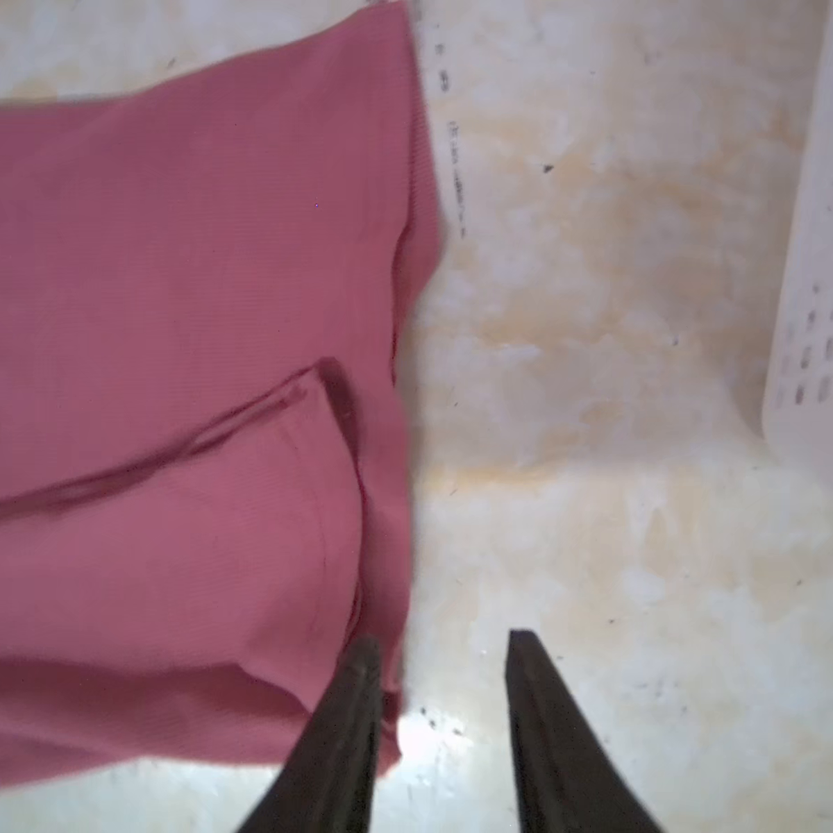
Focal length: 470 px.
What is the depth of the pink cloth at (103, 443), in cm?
16.7
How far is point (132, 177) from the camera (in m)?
0.180
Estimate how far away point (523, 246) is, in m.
0.178
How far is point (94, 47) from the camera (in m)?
0.183
